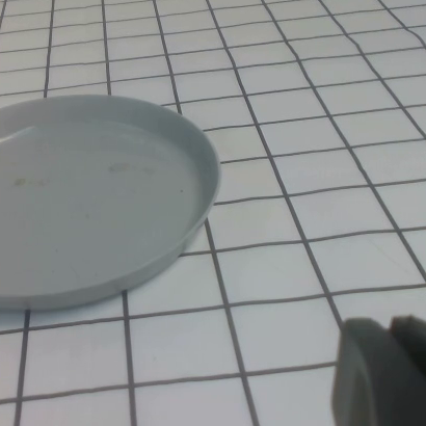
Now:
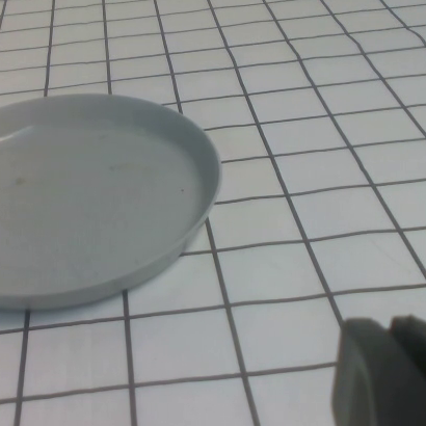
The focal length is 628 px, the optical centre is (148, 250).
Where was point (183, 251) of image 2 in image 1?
[182, 252]
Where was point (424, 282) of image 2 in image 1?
[422, 282]
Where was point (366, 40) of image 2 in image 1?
[364, 40]
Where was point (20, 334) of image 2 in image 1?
[20, 334]
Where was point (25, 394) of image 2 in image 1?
[25, 394]
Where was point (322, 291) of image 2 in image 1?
[321, 291]
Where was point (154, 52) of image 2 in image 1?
[153, 53]
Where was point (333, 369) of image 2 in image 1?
[332, 369]
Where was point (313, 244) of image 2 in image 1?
[312, 245]
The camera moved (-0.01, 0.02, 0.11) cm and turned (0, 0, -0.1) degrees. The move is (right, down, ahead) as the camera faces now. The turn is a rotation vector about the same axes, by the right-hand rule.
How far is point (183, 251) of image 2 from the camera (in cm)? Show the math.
In image 1: (182, 252)
Lens distortion: small
With the camera's turn undone = (182, 252) rotated by (0, 0, 0.1) degrees = (182, 252)
Parallax in x = 182 − 183 = -1 px, too small to triangulate
Estimated depth ≈ 33.1 cm
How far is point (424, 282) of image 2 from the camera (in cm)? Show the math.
In image 1: (422, 282)
Lens distortion: small
With the camera's turn undone = (422, 282) rotated by (0, 0, 0.1) degrees = (422, 282)
Parallax in x = 422 − 424 = -2 px, too small to triangulate
Estimated depth ≈ 30.3 cm
